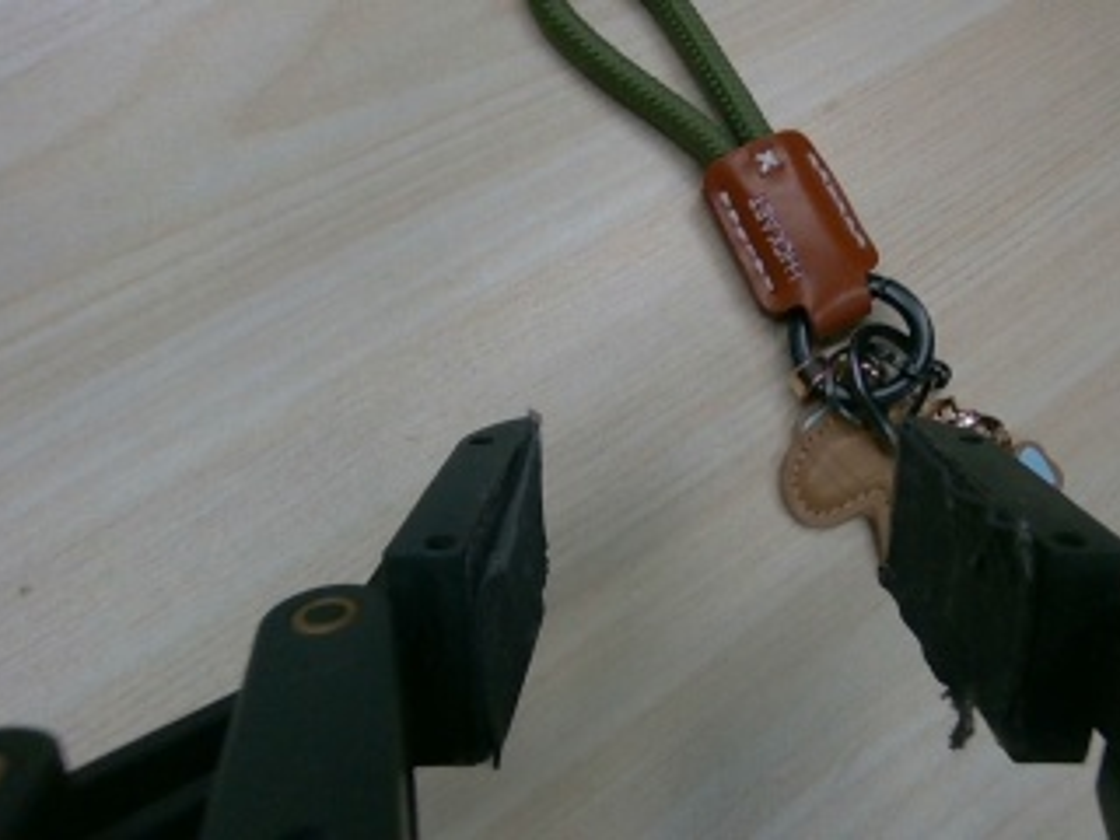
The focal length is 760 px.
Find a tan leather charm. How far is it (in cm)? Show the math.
Pixel: (803, 253)
Edges: (750, 143), (843, 331)
Span in pixels = √((843 - 750)² + (331 - 143)²) = 210 px
Actual span ≈ 4.3 cm
Depth = focal length · actual span / span in pixels = 760 · 4.3 / 210 = 15.6 cm
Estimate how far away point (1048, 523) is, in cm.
7.2
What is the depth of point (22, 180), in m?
0.142
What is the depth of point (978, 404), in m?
0.162
